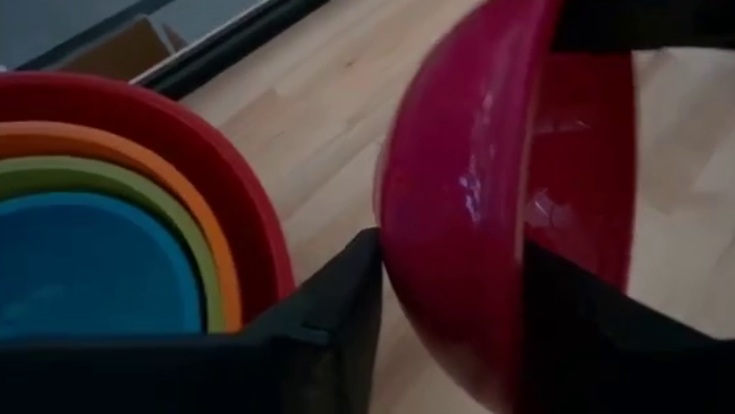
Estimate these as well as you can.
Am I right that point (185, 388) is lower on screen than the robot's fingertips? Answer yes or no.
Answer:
Yes.
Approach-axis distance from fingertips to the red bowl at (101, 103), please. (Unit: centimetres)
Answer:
12.0 cm.
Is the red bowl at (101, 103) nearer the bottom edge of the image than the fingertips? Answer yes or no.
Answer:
No.
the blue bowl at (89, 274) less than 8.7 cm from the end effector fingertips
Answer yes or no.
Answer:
No.
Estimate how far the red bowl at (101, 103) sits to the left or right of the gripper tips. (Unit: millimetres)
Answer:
170 mm to the left.
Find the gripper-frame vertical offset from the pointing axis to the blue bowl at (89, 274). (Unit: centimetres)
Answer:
6.9 cm down.
